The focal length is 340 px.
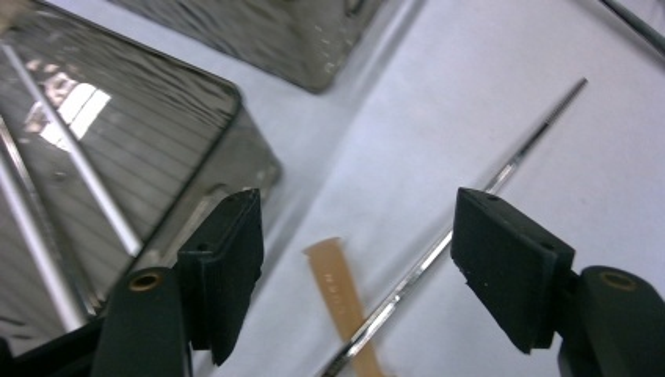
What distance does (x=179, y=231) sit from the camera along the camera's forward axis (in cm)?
13.0

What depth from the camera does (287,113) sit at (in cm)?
21.4

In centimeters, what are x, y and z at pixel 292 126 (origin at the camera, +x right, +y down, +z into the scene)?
(-2.5, -3.9, 21.1)

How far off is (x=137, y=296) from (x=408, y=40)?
21.4cm

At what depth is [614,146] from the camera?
0.606 feet

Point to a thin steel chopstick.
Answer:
[501, 178]

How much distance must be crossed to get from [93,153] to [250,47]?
0.402 ft

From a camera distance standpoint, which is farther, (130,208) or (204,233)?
(130,208)

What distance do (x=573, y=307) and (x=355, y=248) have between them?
0.412 ft

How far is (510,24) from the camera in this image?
21.5cm

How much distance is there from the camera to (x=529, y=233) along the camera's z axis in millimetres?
73

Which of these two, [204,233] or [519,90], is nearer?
[204,233]

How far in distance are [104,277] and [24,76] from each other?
16.9cm

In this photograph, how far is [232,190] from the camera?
15.4 cm

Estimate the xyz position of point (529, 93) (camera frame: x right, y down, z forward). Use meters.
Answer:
(0.116, -0.056, 0.200)

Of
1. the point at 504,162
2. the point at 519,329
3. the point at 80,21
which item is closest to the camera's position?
the point at 519,329

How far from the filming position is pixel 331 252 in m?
0.181

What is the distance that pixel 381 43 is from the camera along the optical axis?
8.72 inches
